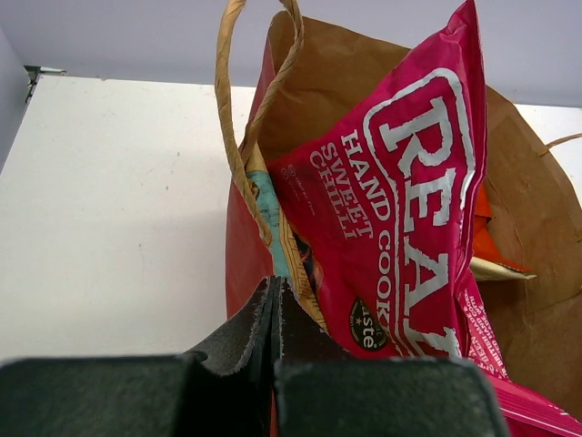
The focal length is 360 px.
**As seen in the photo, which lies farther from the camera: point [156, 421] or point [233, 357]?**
point [233, 357]

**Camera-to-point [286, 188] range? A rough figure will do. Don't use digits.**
twenty-three centimetres

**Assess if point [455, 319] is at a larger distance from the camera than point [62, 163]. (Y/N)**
N

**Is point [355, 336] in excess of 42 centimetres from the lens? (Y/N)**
N

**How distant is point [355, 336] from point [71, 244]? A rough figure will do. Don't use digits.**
thirty-seven centimetres

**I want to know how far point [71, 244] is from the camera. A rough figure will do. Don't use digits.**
forty-one centimetres

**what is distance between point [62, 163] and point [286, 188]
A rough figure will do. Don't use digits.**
thirty-nine centimetres

